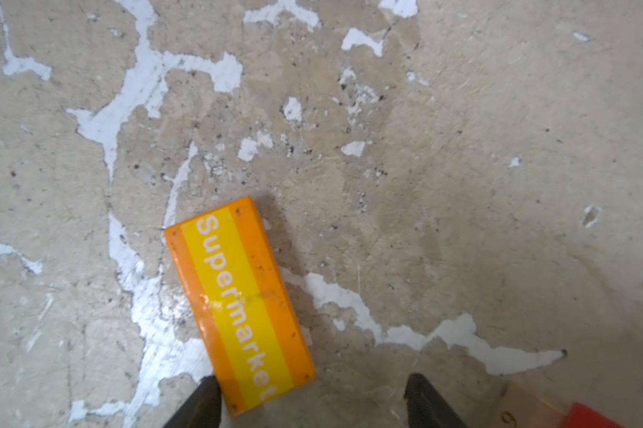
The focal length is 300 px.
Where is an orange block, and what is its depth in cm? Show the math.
Pixel: (227, 268)
Edges: (207, 213), (274, 396)
Apparent span = √((274 − 207)² + (396 − 213)²) = 195 px
True span ≈ 5.7 cm
Depth = focal length × true span ÷ apparent span = 300 × 5.7 ÷ 195 = 8.8 cm
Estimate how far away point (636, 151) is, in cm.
12.2
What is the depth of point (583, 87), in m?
0.121
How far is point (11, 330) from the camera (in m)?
0.097
